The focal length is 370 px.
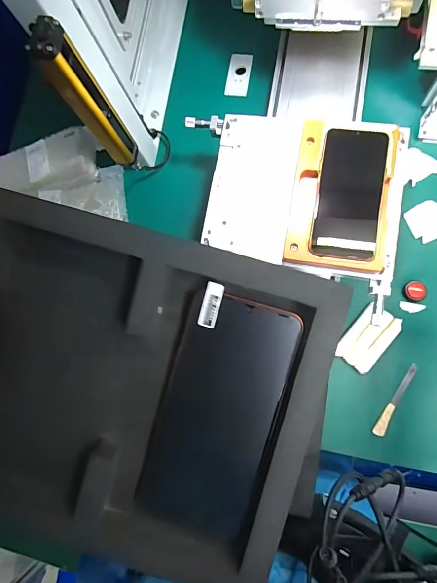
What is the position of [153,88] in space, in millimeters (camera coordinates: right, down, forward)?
(-112, -348, 629)

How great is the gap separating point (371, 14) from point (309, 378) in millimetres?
417

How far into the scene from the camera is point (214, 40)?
2.051 feet

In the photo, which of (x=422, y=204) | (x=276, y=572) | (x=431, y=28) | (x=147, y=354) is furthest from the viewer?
(x=422, y=204)

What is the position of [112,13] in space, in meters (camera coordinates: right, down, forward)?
(-0.140, -0.367, 0.486)

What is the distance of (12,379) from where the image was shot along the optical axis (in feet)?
0.873

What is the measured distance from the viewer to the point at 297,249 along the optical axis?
442 millimetres

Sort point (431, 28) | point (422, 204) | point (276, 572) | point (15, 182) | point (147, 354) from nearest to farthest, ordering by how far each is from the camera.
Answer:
point (147, 354) → point (276, 572) → point (431, 28) → point (422, 204) → point (15, 182)

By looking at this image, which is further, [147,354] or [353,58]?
[353,58]

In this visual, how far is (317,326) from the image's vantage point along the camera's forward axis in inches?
9.17

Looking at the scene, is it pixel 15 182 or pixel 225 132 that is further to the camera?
pixel 15 182

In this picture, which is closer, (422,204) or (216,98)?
(422,204)

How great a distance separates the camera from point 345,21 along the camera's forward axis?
419 millimetres

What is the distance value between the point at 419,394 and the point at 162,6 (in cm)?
75.2

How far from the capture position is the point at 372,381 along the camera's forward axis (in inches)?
20.79

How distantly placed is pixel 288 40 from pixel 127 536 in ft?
2.036

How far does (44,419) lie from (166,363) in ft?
0.341

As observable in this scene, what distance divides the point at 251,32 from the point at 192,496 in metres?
0.683

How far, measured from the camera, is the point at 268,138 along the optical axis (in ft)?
1.604

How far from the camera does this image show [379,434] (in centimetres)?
51.4

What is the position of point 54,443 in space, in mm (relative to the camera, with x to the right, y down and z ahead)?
(-122, 113, 274)

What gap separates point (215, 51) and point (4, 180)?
41.5 centimetres

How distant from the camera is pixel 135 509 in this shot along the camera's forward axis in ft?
0.824
